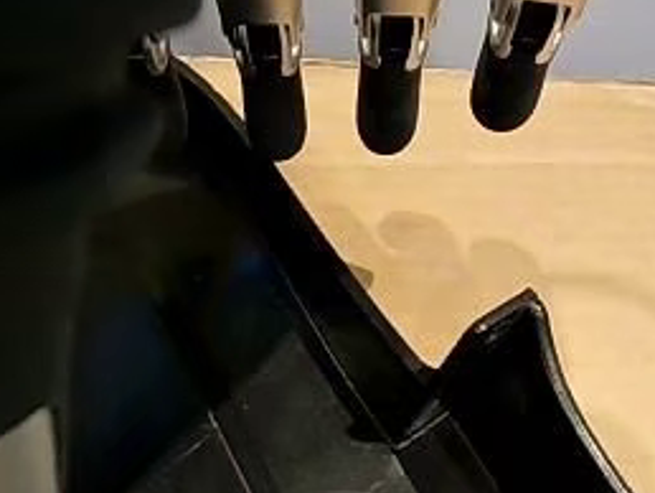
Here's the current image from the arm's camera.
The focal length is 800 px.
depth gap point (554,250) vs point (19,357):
6.2 in
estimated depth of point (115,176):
2.4 in
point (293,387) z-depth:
6.1 in
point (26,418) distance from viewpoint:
2.6 in
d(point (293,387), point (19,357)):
3.8 in
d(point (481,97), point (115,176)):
4.3 in
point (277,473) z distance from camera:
5.6 in
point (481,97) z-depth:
6.2 in
